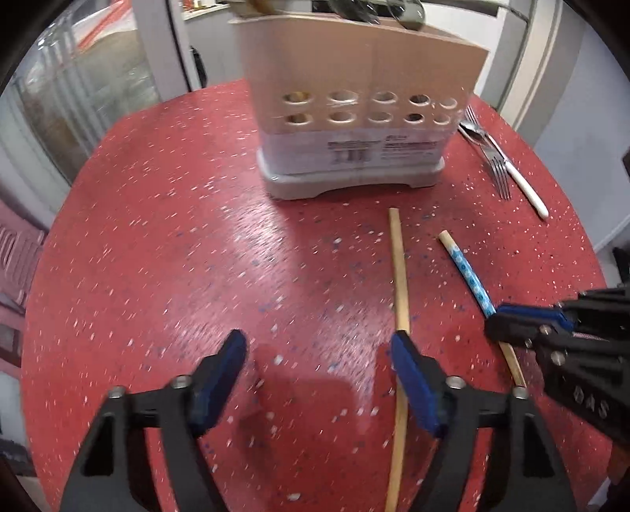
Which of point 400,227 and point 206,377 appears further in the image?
point 400,227

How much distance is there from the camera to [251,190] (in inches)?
7.28

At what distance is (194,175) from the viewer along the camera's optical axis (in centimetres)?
19.8

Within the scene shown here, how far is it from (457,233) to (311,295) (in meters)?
0.12

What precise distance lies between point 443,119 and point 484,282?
0.12m

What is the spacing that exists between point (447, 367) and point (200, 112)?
0.40 meters

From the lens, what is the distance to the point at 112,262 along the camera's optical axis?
15.9cm

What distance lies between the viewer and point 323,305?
14.3cm

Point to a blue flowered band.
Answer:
(469, 272)

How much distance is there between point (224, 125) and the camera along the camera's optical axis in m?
0.24

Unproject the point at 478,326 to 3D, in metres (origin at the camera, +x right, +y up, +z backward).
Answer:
(0.109, -0.038, -0.135)

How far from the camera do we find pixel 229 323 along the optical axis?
0.453ft

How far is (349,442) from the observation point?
10.8 centimetres

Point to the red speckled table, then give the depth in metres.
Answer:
(158, 236), 0.168 metres

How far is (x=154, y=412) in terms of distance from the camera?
0.06 metres

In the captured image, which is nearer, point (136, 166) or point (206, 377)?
point (206, 377)

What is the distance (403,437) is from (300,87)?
0.620 ft

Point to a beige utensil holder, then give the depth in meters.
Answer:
(354, 118), 0.110 meters

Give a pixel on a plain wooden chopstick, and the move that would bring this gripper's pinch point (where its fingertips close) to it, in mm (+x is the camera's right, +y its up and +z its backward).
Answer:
(400,276), offset (53, 30, -19)

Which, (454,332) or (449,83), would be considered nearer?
(449,83)

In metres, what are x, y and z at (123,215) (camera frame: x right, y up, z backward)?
(-0.196, 0.054, -0.182)
